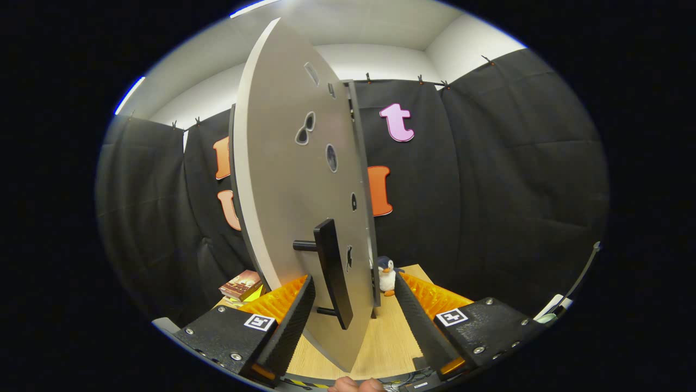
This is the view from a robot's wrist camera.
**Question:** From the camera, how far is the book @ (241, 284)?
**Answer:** 679 mm

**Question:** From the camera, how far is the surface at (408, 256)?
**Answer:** 1007 mm

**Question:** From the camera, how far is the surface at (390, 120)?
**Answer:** 887 mm

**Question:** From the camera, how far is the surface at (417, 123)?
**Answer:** 879 mm

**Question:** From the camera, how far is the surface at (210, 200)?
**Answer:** 856 mm

